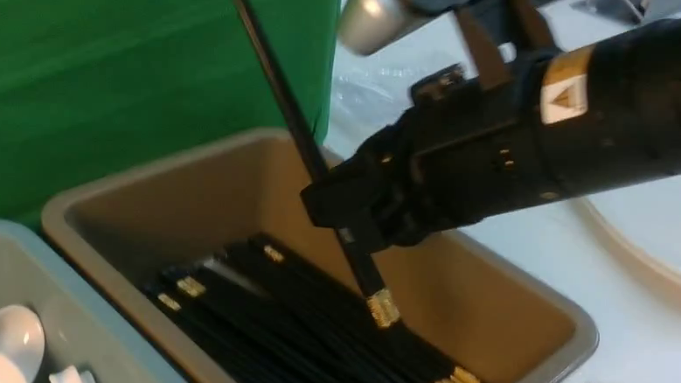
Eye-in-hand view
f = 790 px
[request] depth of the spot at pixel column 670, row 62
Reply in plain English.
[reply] It's about 13 inches away.
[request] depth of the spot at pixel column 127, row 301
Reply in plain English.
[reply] It's about 17 inches away.
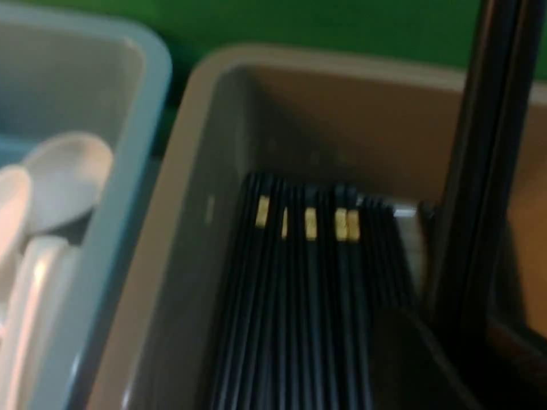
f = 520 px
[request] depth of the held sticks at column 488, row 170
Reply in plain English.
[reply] It's about 4 inches away.
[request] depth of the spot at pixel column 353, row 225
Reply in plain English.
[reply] It's about 12 inches away.
